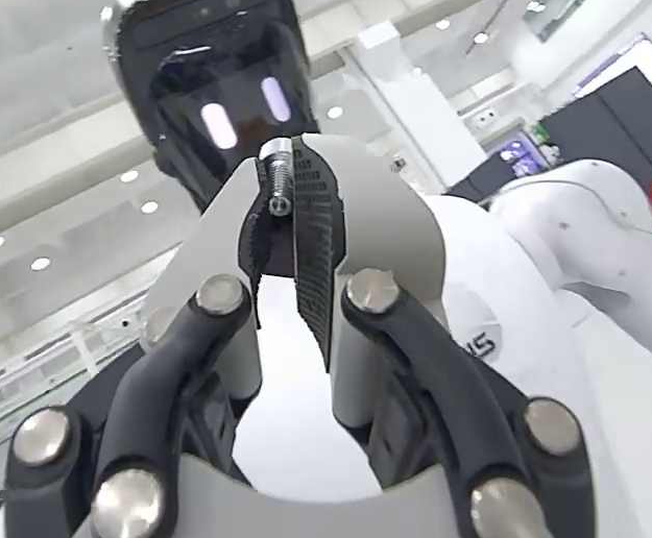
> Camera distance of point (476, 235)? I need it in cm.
38.2
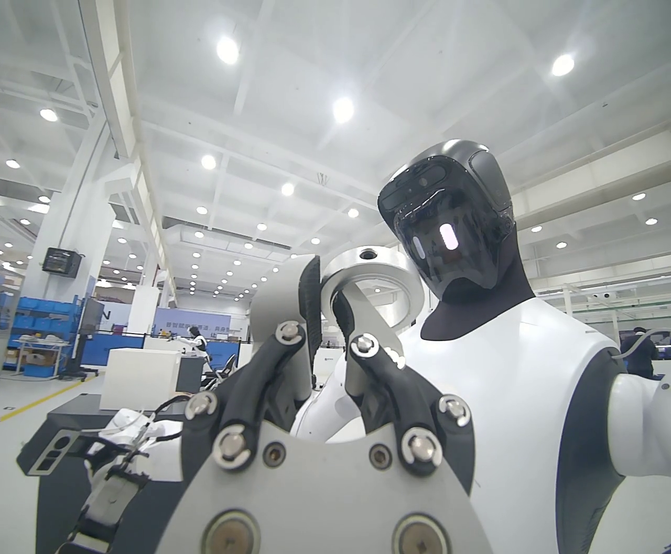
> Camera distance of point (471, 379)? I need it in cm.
25.6
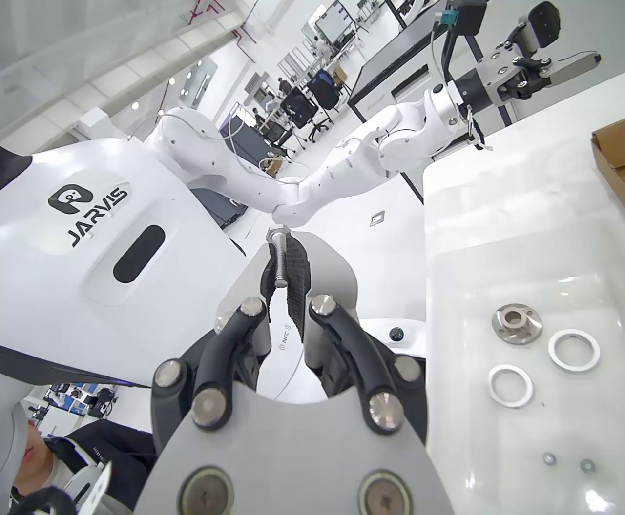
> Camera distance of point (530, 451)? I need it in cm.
21.8
